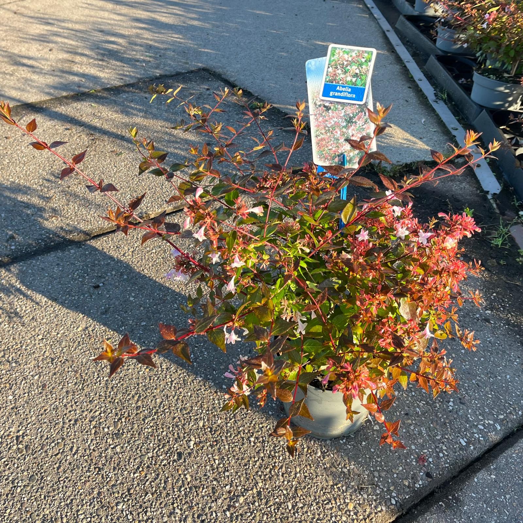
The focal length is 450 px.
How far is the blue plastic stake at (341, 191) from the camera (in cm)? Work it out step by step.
Edges: (342, 154), (342, 228)
Physical size ≈ 32.4 cm
Size in pixels = 228 − 154 = 74 px
Depth = focal length × physical size ÷ size in pixels = 450 × 32.4 ÷ 74 = 197.0 cm
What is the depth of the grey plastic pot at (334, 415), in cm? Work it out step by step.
Edges: (304, 400), (364, 421)
Physical size ≈ 26.2 cm
Size in pixels = √((364 − 304)² + (421 − 400)²) = 64 px
Depth = focal length × physical size ÷ size in pixels = 450 × 26.2 ÷ 64 = 184.2 cm
